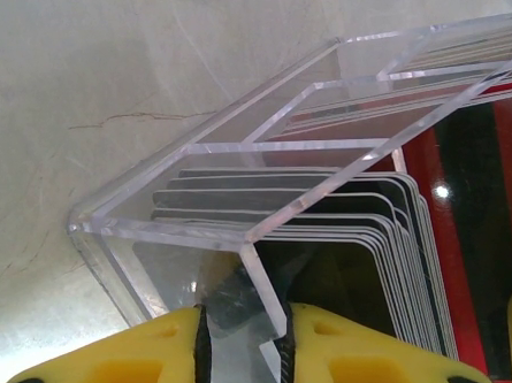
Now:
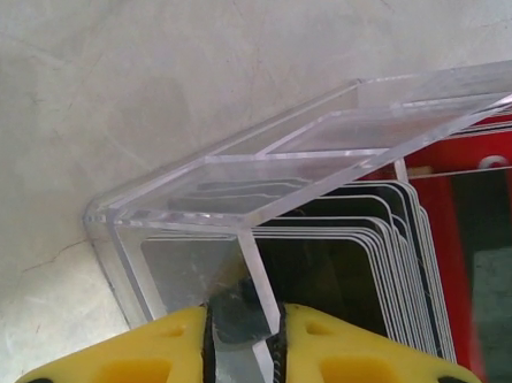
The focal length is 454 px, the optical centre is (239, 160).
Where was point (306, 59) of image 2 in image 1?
[355, 5]
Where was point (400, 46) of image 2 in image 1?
[430, 21]
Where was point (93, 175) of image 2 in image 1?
[158, 52]
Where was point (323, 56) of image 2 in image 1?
[369, 8]
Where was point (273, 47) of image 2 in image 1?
out of view
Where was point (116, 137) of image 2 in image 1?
[185, 21]
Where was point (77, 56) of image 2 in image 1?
out of view
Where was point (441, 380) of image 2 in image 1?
on the gripper
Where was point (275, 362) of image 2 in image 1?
on the gripper
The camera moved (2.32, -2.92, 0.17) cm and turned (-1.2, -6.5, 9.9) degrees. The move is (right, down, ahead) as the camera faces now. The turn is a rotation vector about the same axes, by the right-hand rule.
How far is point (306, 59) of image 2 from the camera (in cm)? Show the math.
In image 1: (355, 5)
Lens distortion: small
With the camera's turn undone = (355, 5) rotated by (1.2, 6.5, -9.9) degrees = (382, -34)
Disparity in y = -34 - 59 = -93 px
Pixels from centre = -34 - 160 = -194 px
Depth = (focal length * move down - pixels from centre * move ahead) / disparity = (454 * (-2.92) - (-194) * 0.17) / (-93) = (-1325.68 - (-32.98)) / (-93) = -1292.7 / (-93) = 13.9 cm
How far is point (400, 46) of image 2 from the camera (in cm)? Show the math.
In image 1: (430, 21)
Lens distortion: small
With the camera's turn undone = (430, 21) rotated by (1.2, 6.5, -9.9) degrees = (465, -35)
Disparity in y = -35 - 46 = -81 px
Pixels from centre = -35 - 160 = -195 px
Depth = (focal length * move down - pixels from centre * move ahead) / disparity = (454 * (-2.92) - (-195) * 0.17) / (-81) = (-1325.68 - (-33.15)) / (-81) = -1292.53 / (-81) = 16.0 cm
